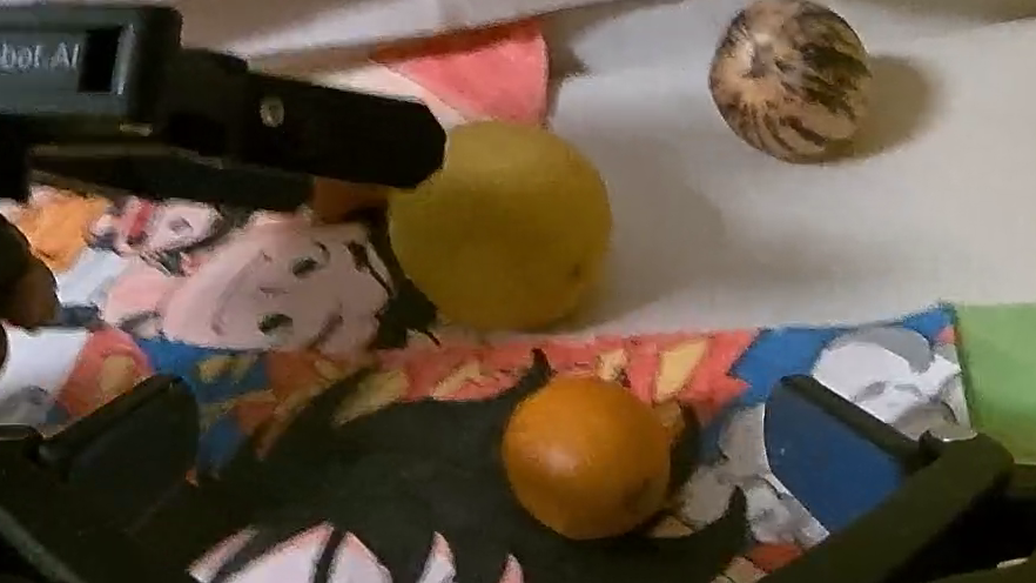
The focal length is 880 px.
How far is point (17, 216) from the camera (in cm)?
39.5
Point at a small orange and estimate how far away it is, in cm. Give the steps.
Position in the image: (585, 450)
Edge pixels: (503, 457), (670, 457)
Apparent size = 670 - 503 = 167 px
Physical size: about 3.4 cm
Depth = focal length * physical size / apparent size = 880 * 3.4 / 167 = 17.9 cm
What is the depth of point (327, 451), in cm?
21.8
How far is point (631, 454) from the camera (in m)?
0.16
